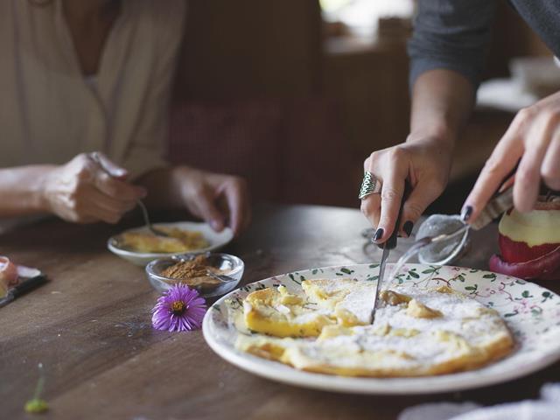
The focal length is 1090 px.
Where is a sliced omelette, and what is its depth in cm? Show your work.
Position in the image: (381, 344)
Edges: (244, 320), (512, 339)
Size in the image = √((512 − 244)² + (339 − 320)²) = 269 px
True size ≈ 21.9 cm
Depth = focal length × true size ÷ size in the image = 1090 × 21.9 ÷ 269 = 88.7 cm
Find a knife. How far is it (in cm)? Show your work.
Position in the image: (388, 249)
Edges: (370, 323), (407, 179)
Size in the image = √((407 − 370)² + (323 − 179)²) = 149 px
True size ≈ 13.6 cm
Depth = focal length × true size ÷ size in the image = 1090 × 13.6 ÷ 149 = 99.5 cm
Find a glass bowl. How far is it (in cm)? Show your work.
Position in the image: (212, 260)
Edges: (146, 272), (242, 271)
Size in the image = √((242 − 146)² + (272 − 271)²) = 96 px
True size ≈ 9.5 cm
Depth = focal length × true size ÷ size in the image = 1090 × 9.5 ÷ 96 = 107.9 cm
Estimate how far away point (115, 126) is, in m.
1.552
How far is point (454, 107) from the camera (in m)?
1.223
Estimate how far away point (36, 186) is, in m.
1.287
